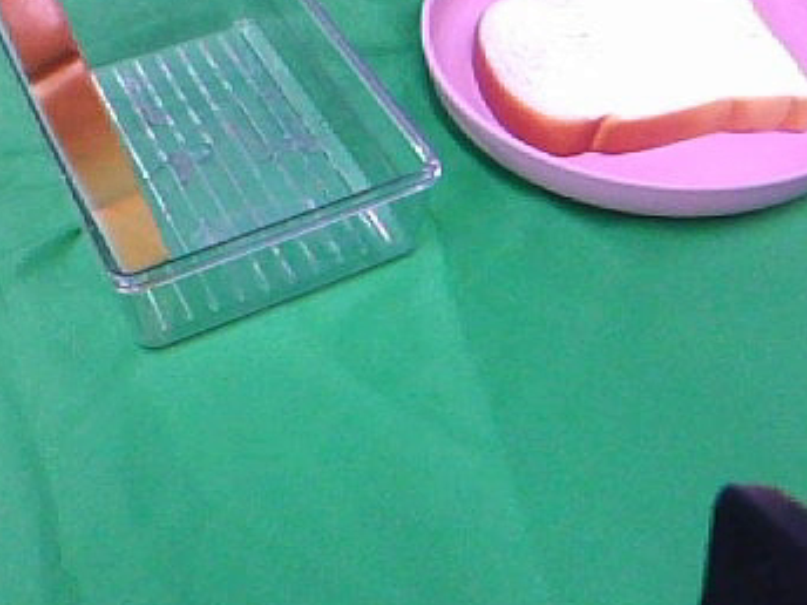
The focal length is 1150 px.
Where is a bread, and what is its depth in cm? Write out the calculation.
Location: (615, 62)
Edges: (478, 76), (778, 39)
Size in pixels = sqrt((778 - 478)**2 + (76 - 39)**2) = 302 px
Real size ~ 13.4 cm
Depth = focal length * real size / size in pixels = 1150 * 13.4 / 302 = 51.0 cm
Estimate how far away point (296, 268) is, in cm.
45.6
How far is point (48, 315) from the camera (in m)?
0.46
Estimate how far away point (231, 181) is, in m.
0.50
